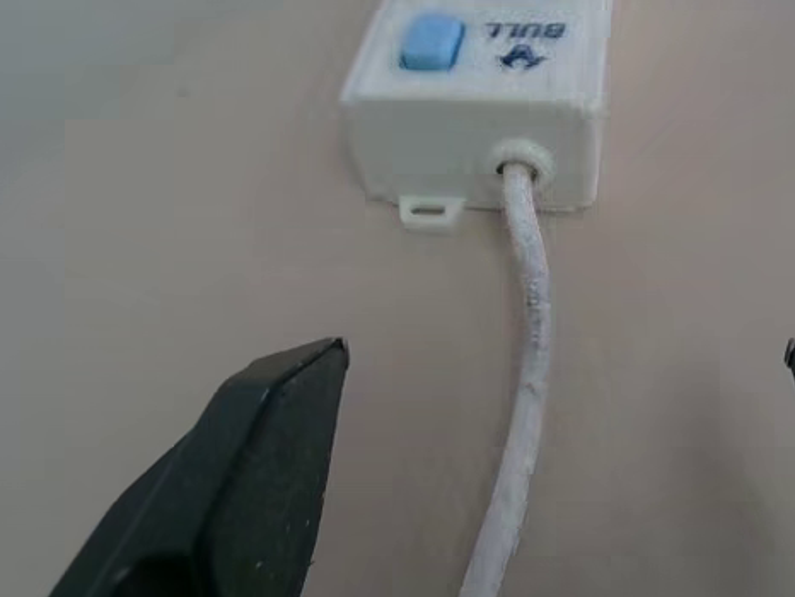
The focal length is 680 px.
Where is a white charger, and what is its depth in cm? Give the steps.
Location: (480, 67)
Opposite edges: (358, 55), (606, 71)
Size in pixels = sqrt((606 - 358)^2 + (71 - 55)^2) = 249 px
Physical size ≈ 5.4 cm
Distance from the camera = focal length * physical size / size in pixels = 680 * 5.4 / 249 = 14.7 cm
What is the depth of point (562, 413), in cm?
12.1
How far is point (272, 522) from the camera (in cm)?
7.1
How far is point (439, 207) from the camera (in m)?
0.158
